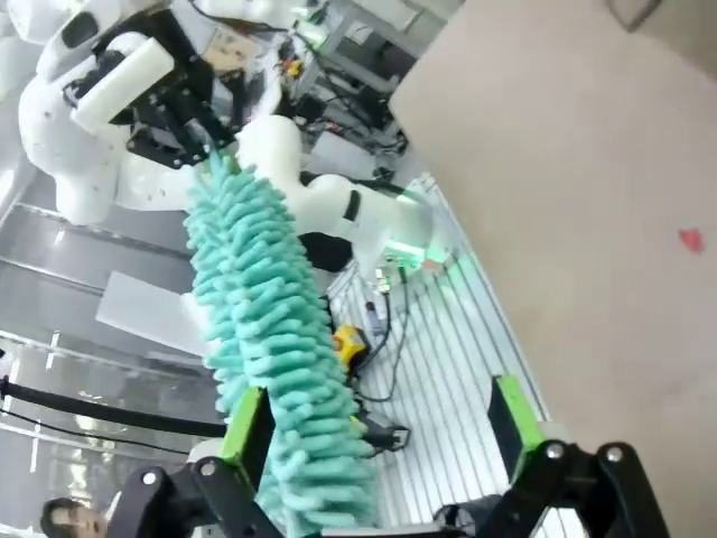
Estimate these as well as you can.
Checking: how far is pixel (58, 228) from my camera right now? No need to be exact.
around 281 centimetres
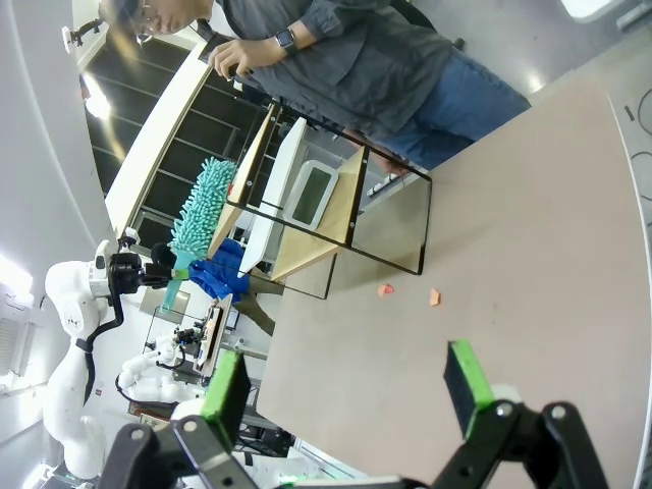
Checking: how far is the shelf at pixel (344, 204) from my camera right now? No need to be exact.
around 64 centimetres
